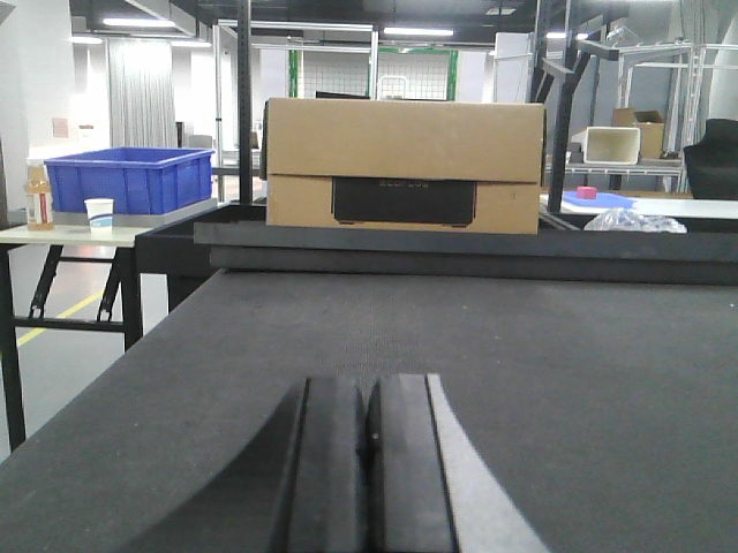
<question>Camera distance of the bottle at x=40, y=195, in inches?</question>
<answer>Its depth is about 56.3 inches.</answer>
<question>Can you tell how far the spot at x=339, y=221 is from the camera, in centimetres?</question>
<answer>95.3 centimetres.</answer>
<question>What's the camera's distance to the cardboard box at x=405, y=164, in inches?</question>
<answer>It's roughly 36.9 inches from the lens.</answer>
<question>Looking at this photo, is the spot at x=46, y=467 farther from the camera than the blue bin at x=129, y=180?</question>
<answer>no</answer>
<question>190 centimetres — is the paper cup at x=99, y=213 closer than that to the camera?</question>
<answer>yes</answer>
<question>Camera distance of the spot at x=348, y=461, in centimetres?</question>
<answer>Somewhere near 8.5 centimetres.</answer>
